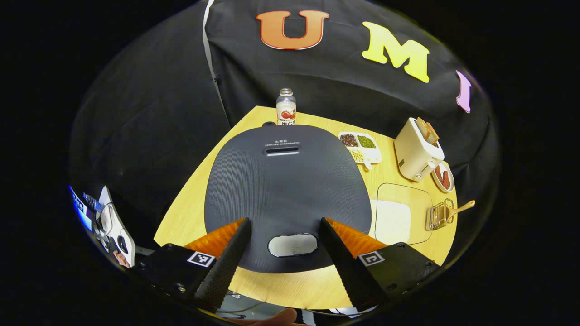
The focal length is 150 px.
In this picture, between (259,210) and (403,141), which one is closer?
(259,210)

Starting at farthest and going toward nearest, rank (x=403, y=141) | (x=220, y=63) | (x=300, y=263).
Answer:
1. (x=220, y=63)
2. (x=403, y=141)
3. (x=300, y=263)

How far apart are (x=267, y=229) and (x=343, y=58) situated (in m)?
0.65

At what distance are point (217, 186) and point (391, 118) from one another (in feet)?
2.39

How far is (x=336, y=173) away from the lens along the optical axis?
0.605 feet

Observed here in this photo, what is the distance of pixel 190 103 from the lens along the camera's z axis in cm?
56.2

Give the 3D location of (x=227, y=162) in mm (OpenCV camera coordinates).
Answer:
(-89, 0, 195)

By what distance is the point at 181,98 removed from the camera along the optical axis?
19.47 inches

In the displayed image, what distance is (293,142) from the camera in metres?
0.22

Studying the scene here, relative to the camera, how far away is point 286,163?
19.4cm

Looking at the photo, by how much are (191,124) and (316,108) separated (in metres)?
0.66

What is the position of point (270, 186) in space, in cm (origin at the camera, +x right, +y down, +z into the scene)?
(-2.3, 3.3, 17.5)

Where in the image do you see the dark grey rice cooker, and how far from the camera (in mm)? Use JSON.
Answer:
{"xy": [285, 181], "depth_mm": 178}

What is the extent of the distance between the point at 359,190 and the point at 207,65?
878 mm

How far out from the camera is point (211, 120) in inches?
29.26

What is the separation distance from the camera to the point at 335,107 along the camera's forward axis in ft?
1.91

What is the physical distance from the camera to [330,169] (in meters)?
0.19

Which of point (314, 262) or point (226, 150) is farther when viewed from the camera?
point (226, 150)
